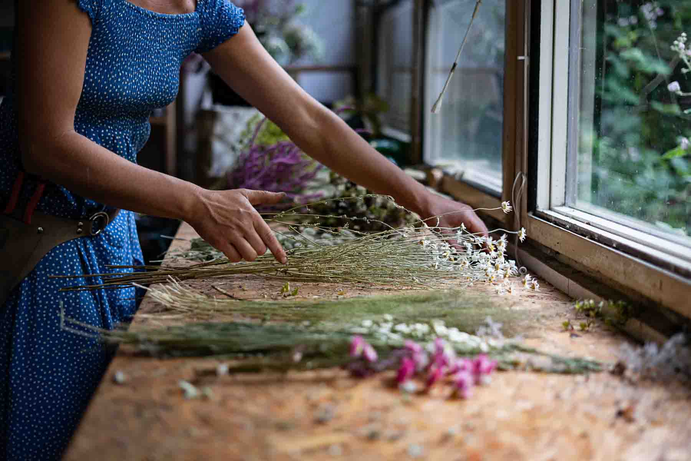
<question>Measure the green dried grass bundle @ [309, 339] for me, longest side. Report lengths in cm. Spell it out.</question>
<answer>seventy-one centimetres</answer>
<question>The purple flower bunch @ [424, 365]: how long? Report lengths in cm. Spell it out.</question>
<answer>eighteen centimetres</answer>
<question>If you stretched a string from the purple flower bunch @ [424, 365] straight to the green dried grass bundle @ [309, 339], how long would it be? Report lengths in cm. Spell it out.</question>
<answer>fifteen centimetres</answer>
